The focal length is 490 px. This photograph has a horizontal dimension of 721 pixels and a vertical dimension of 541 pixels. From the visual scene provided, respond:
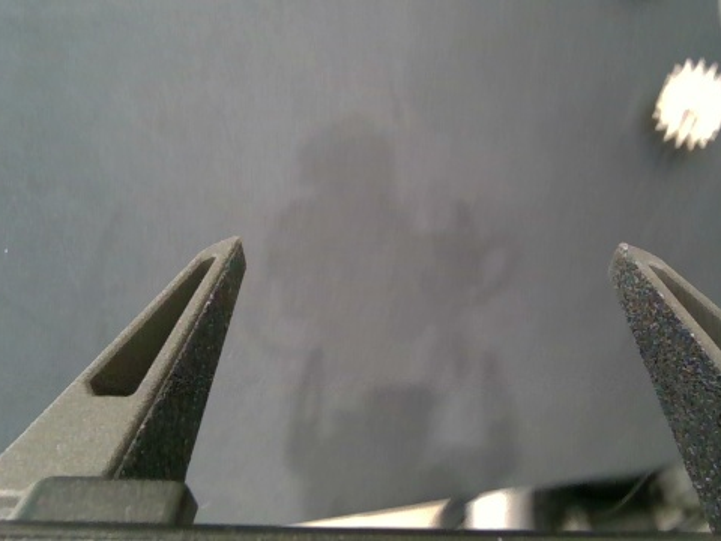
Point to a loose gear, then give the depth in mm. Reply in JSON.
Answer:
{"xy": [694, 102], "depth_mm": 297}

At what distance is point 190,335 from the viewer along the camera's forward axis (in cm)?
9.1

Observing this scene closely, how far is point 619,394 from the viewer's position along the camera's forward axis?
0.933 feet

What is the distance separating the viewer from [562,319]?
0.965 feet

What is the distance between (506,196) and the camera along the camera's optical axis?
0.310m

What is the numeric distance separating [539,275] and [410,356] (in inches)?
3.76

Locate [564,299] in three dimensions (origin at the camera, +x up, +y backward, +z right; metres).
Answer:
(-0.018, -0.296, 0.127)

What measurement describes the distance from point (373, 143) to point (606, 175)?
154 mm

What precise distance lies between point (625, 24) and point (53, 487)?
0.406m

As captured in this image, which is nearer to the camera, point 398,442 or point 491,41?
point 398,442

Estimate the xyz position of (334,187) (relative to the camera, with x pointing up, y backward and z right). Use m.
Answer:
(0.054, -0.315, -0.016)

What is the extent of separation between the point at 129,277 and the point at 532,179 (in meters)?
0.262

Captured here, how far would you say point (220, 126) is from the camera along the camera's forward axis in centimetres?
32.5

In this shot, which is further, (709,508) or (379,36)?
(379,36)

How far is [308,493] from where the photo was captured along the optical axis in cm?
28.1

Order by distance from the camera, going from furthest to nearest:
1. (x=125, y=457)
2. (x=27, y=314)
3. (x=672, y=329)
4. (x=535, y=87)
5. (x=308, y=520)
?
(x=535, y=87) > (x=27, y=314) > (x=308, y=520) > (x=672, y=329) > (x=125, y=457)

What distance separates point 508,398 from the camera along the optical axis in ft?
0.940

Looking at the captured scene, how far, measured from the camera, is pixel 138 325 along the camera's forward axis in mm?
93
